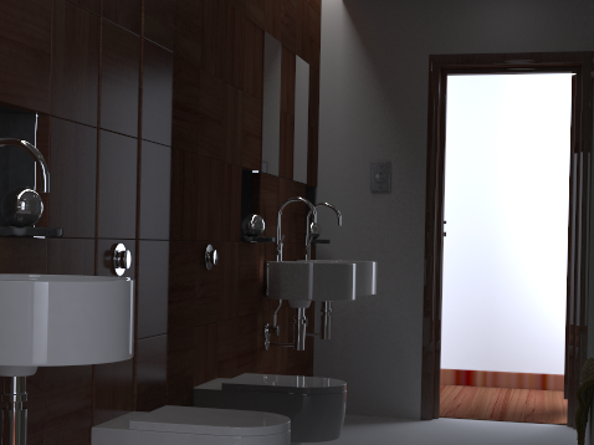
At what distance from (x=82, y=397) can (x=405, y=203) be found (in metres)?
1.21

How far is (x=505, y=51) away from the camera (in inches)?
139

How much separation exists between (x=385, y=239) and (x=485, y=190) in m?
0.35

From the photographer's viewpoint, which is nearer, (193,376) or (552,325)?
(552,325)

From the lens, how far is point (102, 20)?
317 centimetres

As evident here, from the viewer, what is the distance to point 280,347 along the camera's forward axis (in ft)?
12.0

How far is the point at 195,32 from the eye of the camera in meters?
3.75

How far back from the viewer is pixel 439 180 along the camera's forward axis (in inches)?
140

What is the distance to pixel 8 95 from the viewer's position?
2.63 m

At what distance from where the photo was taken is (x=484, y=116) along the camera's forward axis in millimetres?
3529

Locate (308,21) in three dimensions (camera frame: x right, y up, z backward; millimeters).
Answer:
(38, 662, -3662)

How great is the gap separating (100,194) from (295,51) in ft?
2.94

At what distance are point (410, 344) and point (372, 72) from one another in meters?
0.89

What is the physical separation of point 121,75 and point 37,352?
1376 millimetres

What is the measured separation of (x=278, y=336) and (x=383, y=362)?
357 mm

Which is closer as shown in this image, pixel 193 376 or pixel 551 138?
pixel 551 138

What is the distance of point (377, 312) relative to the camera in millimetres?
3588

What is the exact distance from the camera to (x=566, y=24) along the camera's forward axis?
11.4 feet

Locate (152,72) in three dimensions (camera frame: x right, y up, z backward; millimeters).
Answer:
(-467, 483, -3556)

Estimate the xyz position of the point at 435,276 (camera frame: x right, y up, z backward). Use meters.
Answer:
(0.44, -0.17, -3.55)

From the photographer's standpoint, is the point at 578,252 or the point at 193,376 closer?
the point at 578,252
